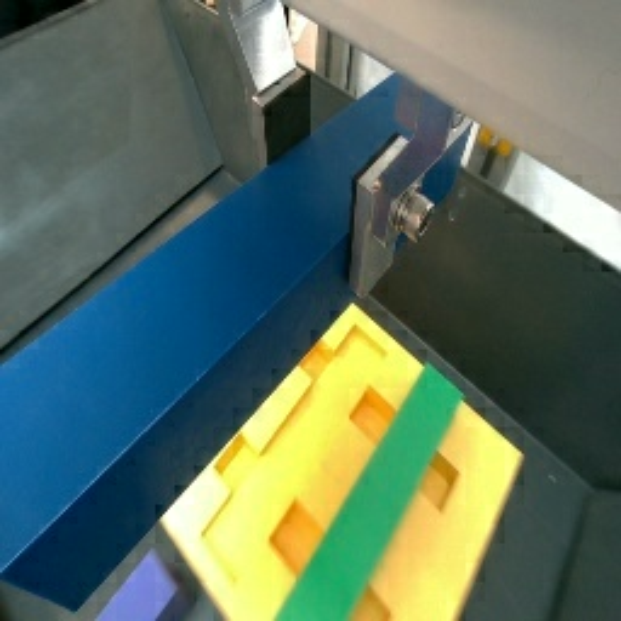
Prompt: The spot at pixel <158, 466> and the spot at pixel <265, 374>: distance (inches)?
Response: 1.5 inches

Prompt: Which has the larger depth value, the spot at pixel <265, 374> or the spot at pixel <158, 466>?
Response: the spot at pixel <265, 374>

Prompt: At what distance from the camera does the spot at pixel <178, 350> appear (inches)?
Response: 4.0 inches

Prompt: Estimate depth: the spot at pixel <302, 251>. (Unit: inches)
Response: 4.8 inches

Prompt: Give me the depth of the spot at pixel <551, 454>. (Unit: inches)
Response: 15.0 inches

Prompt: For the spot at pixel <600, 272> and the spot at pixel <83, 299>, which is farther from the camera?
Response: the spot at pixel <83, 299>

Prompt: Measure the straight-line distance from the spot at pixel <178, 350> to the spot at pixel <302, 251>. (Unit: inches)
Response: 1.8 inches

